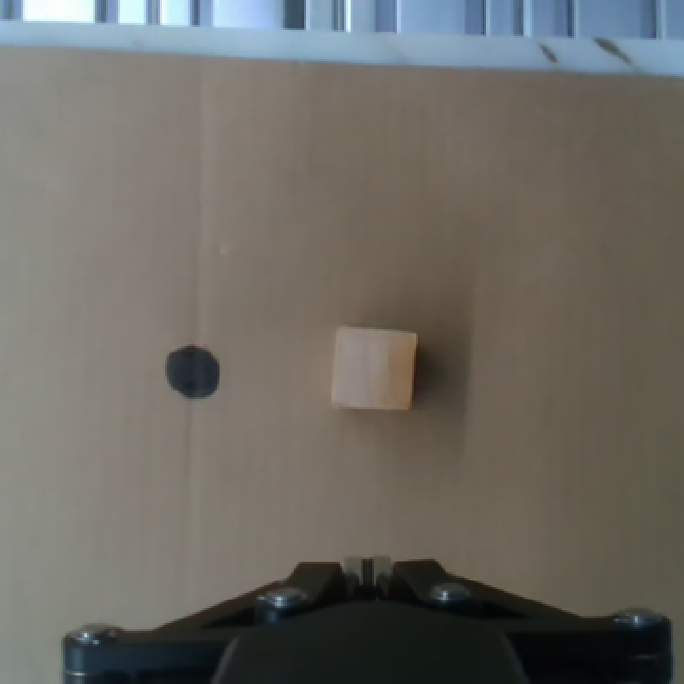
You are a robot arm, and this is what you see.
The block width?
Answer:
About 29 mm.
